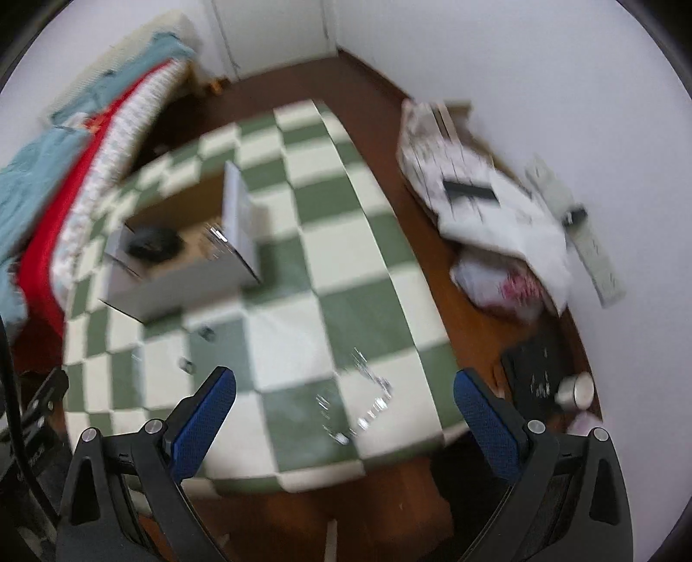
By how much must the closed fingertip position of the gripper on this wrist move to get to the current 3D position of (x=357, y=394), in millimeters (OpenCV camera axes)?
(11, 52, 93)

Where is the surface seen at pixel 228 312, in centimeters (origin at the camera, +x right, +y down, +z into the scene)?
(-12.2, 2.0, 26.2)

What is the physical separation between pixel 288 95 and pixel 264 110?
0.217 m

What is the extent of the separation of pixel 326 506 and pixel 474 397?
0.659 metres

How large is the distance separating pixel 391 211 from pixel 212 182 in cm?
21.4

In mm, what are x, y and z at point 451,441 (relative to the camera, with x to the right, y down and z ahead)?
(97, 135, 202)

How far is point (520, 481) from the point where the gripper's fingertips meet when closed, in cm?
9.7

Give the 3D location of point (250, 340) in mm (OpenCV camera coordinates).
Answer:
(-92, 46, 248)

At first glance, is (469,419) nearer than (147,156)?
Yes

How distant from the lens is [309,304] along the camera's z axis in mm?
259

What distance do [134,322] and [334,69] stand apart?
2.058 m

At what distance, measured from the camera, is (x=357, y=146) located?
3.288 feet

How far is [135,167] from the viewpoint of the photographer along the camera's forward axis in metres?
1.181

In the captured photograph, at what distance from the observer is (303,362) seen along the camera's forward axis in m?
0.237

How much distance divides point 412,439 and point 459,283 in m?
0.573

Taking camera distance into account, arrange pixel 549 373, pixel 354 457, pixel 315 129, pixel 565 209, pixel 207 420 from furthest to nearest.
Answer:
1. pixel 549 373
2. pixel 565 209
3. pixel 315 129
4. pixel 354 457
5. pixel 207 420

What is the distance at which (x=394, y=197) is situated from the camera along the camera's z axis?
2.868ft

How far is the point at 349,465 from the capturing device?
7.74 inches

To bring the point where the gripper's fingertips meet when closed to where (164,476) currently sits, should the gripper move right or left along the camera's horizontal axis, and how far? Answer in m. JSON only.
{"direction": "left", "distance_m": 0.046}

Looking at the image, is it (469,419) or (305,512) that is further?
(305,512)

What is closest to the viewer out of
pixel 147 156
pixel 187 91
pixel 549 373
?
pixel 549 373

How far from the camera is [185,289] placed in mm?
239

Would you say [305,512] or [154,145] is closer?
[305,512]

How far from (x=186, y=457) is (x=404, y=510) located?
688 mm

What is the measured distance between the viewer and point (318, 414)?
21.7 centimetres

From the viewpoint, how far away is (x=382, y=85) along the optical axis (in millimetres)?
1231

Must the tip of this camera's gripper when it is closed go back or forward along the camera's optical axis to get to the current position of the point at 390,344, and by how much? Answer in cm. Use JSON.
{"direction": "forward", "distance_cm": 10.8}
